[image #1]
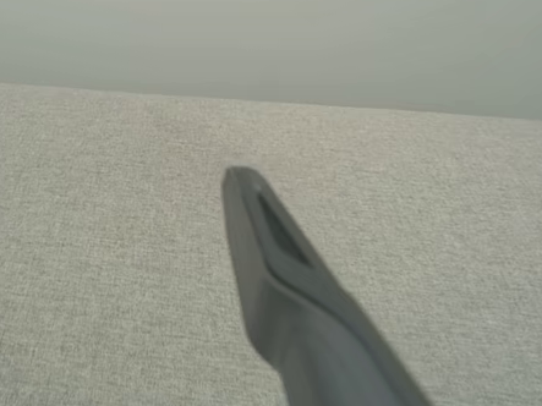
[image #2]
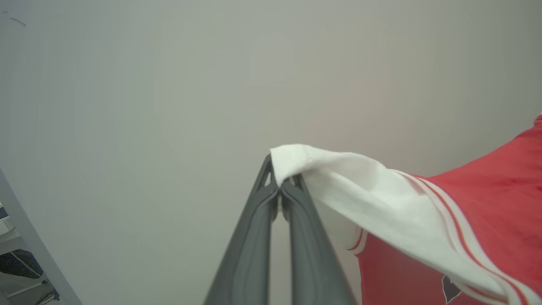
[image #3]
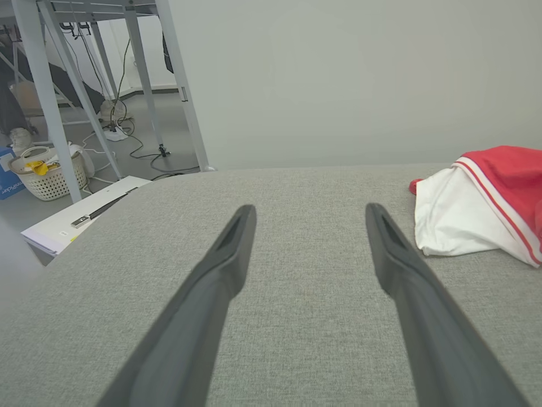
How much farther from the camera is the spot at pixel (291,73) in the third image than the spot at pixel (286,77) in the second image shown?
20.1 centimeters
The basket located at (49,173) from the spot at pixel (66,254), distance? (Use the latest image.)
94.4 centimeters
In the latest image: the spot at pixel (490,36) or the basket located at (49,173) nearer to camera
the spot at pixel (490,36)
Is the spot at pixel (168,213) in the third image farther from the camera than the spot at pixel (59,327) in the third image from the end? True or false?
true
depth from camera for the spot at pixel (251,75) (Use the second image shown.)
36.4 centimeters
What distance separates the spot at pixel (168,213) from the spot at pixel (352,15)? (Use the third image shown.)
48.4 centimeters
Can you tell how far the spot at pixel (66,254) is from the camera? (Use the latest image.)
34.3 centimeters
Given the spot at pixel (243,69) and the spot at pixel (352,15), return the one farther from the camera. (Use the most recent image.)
the spot at pixel (243,69)
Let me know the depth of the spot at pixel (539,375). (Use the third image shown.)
15.9 centimeters
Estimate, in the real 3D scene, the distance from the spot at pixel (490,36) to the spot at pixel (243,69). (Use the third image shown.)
49.5 centimeters
